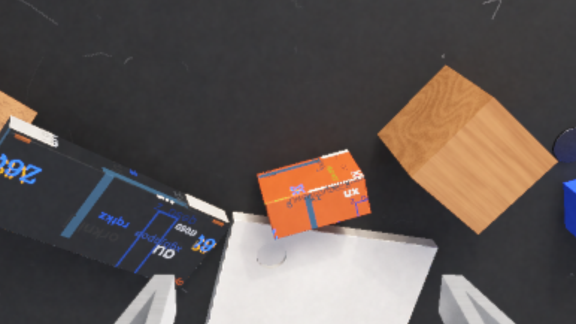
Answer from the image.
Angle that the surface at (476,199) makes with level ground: 0°
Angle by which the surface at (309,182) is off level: 89°
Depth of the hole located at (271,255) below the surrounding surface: 3 mm
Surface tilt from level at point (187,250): 14°
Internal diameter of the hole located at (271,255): 20 mm
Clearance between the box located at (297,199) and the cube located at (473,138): 21 mm
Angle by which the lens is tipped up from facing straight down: 28°
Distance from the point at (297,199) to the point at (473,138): 101 mm
